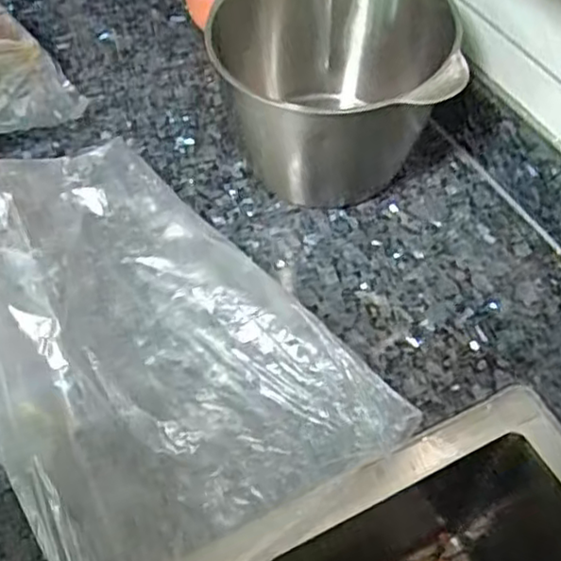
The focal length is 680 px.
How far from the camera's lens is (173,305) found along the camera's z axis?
52.7cm

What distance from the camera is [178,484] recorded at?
444 mm

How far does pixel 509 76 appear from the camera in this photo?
582 millimetres

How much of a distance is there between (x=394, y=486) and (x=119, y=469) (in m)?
0.186

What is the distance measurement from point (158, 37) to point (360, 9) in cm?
25.0

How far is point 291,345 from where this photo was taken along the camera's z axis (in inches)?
19.11

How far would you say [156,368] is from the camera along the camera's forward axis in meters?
0.506

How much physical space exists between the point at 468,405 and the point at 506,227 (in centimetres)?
16.7

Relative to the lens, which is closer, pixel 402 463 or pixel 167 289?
pixel 402 463

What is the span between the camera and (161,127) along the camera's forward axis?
2.132ft

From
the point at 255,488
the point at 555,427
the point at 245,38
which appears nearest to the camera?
the point at 255,488

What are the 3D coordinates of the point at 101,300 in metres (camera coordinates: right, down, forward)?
(-0.141, 0.016, 0.529)

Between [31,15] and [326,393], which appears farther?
[31,15]

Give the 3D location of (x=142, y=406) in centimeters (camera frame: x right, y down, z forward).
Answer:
(-9.9, 9.0, 47.8)

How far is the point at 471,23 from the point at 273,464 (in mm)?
378

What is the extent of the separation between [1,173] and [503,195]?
1.350 ft

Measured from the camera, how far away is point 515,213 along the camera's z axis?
587mm

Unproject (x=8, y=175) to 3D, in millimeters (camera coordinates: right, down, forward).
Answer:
(-210, -81, 517)

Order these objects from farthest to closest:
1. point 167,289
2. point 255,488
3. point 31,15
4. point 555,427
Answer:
point 31,15
point 167,289
point 555,427
point 255,488

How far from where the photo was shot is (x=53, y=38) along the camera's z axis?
28.50 inches

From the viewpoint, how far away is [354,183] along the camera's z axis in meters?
0.575

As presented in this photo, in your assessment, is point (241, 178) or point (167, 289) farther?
point (241, 178)

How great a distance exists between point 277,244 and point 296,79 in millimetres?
176
